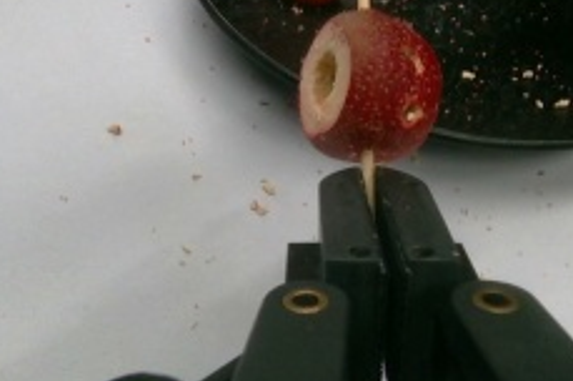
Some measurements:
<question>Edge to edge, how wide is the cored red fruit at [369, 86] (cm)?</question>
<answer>2.5 centimeters</answer>
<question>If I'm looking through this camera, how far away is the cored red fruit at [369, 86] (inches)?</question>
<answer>3.4 inches</answer>
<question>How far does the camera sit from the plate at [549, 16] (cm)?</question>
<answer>23.4 centimeters</answer>
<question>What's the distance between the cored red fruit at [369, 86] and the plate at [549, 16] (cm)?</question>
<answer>18.3 centimeters</answer>
